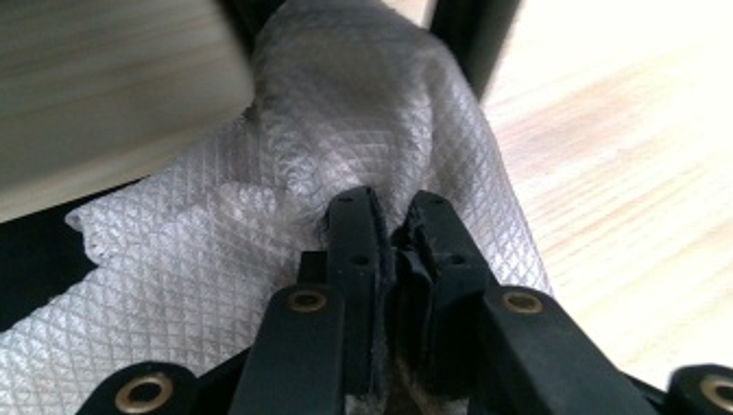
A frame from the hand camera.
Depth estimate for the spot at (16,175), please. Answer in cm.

Approx. 12 cm

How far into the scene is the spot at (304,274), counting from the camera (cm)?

Approx. 8 cm

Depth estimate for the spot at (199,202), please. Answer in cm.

Approx. 10 cm

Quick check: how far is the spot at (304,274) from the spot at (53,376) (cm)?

Approx. 5 cm

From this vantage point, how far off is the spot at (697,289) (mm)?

Approx. 120 mm

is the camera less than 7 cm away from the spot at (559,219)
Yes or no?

No

